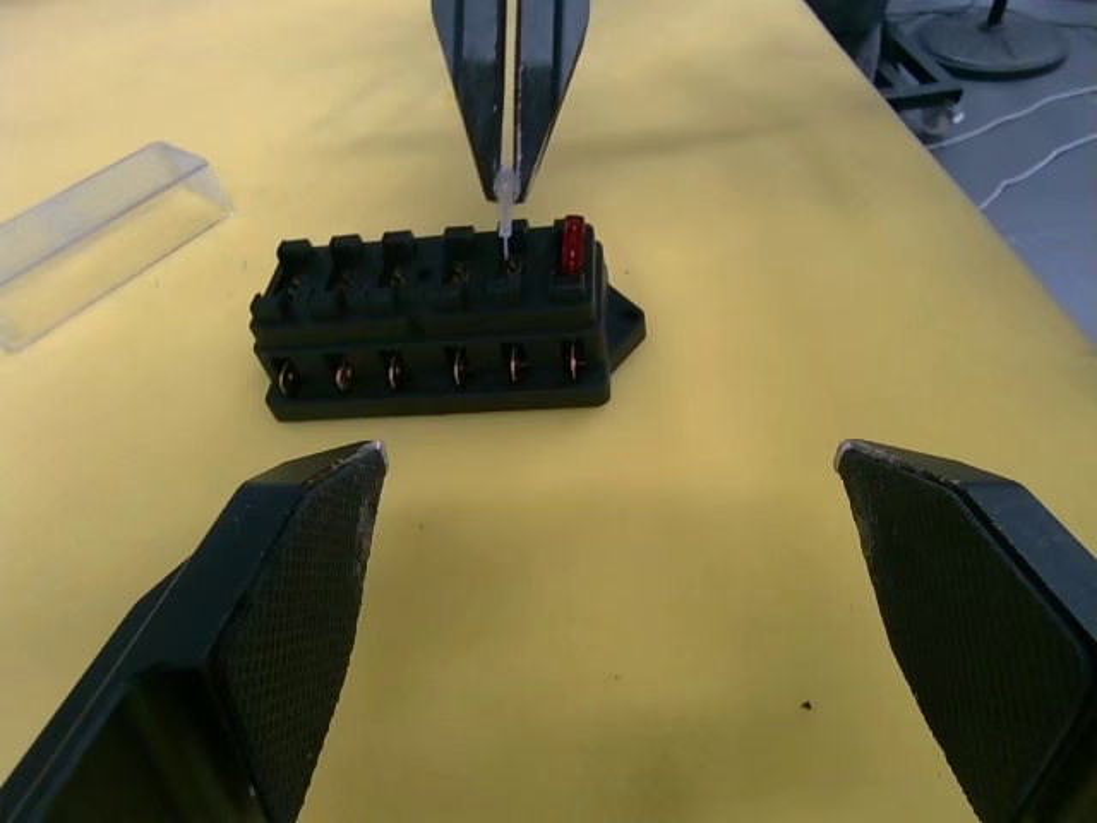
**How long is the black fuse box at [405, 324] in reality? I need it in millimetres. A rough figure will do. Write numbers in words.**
ninety-eight millimetres

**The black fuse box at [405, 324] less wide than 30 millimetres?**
no

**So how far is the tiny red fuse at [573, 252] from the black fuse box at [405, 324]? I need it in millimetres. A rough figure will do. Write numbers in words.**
forty-three millimetres

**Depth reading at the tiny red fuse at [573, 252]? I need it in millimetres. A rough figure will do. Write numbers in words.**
one hundred sixty millimetres

